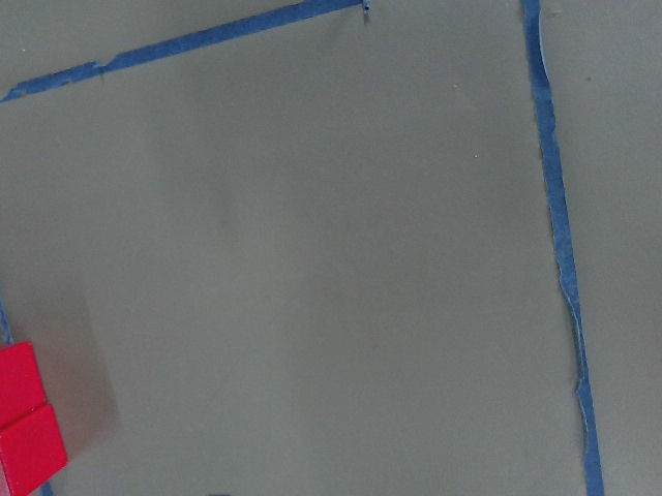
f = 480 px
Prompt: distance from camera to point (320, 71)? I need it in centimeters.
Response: 29.5

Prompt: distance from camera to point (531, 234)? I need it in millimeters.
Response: 284

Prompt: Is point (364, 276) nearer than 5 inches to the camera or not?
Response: no

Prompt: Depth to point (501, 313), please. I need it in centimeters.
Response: 29.4

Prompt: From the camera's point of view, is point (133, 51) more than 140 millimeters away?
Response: yes

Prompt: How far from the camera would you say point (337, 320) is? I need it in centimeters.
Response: 31.4

